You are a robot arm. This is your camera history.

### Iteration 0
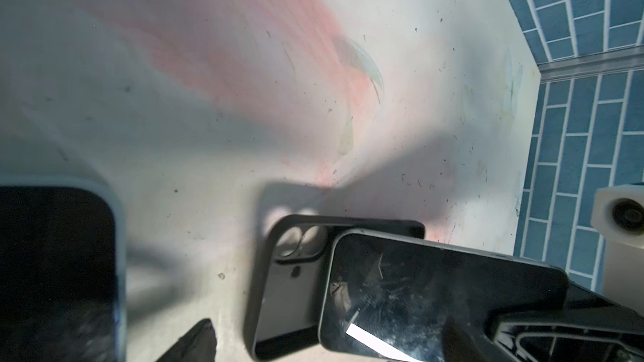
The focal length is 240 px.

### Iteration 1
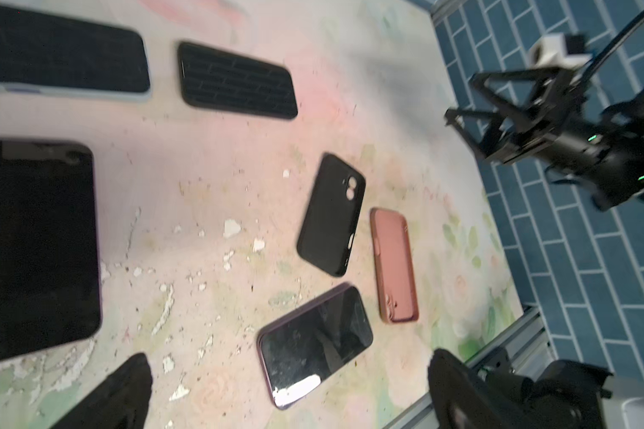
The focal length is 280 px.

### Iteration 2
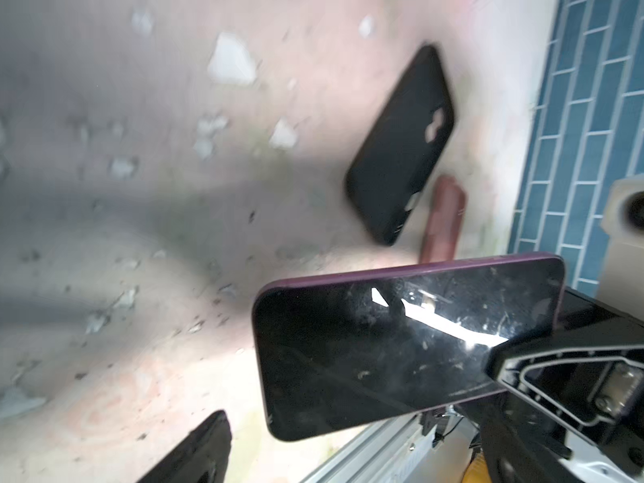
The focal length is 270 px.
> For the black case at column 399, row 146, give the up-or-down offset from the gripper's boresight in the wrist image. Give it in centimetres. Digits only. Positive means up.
6.9
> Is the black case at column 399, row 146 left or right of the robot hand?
right
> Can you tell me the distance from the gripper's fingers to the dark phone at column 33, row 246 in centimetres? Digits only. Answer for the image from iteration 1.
22.1
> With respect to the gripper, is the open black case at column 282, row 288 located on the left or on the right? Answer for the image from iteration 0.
left
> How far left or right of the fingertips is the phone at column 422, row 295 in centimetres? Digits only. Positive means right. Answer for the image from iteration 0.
5.7
